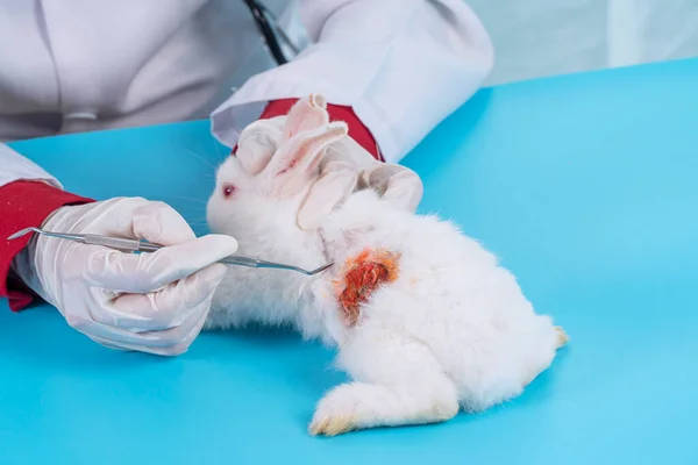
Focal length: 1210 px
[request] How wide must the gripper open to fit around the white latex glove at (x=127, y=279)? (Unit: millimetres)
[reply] 101 millimetres
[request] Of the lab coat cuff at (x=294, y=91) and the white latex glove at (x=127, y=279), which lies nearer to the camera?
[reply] the white latex glove
